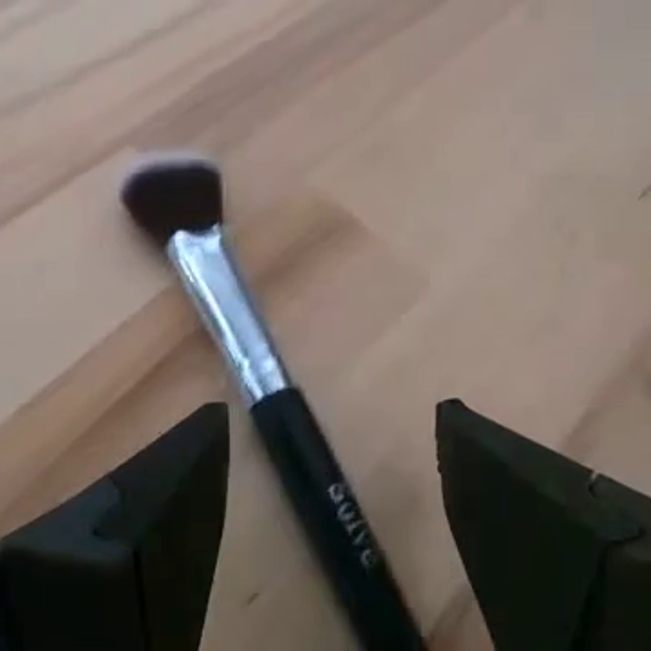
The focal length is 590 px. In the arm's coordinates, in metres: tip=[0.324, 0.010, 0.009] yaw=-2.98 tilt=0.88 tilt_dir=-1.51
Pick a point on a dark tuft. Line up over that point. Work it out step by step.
Dark tuft: pixel (172, 190)
Where the gripper would land: (325, 451)
Gap right in the image ≈ -0.036 m
Gap up in the image ≈ 0.066 m
Image right, in the arm's axes = (cos(yaw), sin(yaw)) = (cos(-2.98), sin(-2.98)) = (-0.987, -0.161)
Image up, in the arm's axes = (-sin(yaw), cos(yaw)) = (0.161, -0.987)
Move = gap right × image right + gap up × image up = -0.036 × (-0.987, -0.161) + 0.066 × (0.161, -0.987) = (0.046, -0.059) m
Target = tip + move = (0.324, 0.010) + (0.046, -0.059) = (0.370, -0.049) m
Distance to move = √(0.046² + (-0.059)²) = 0.075 m
Lined up to begin with (within 0.02 m)? 0.075 ≥ 0.02, so no
